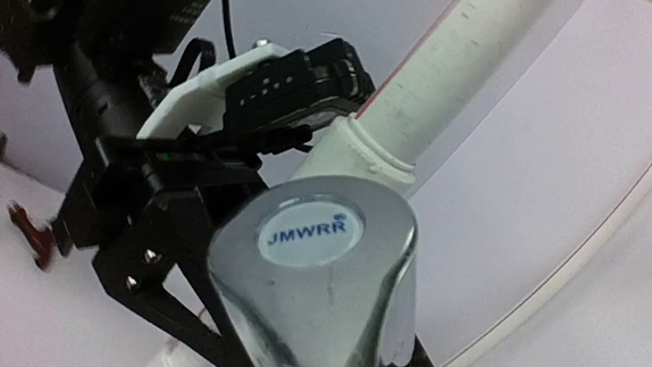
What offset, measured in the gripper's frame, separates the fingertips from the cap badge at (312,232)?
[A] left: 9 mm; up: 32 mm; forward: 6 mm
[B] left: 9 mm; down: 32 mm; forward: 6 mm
[A]

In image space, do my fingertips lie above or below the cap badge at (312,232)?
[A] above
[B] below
[B]

